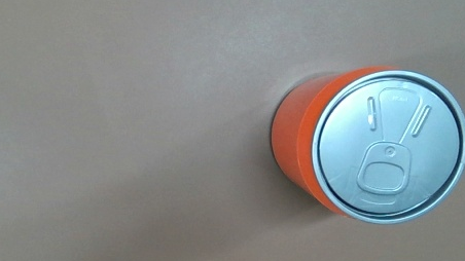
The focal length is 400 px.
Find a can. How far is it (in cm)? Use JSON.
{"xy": [371, 140], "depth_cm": 42.1}
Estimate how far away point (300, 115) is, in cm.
47.4
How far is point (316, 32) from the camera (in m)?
0.60
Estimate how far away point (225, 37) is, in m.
0.60
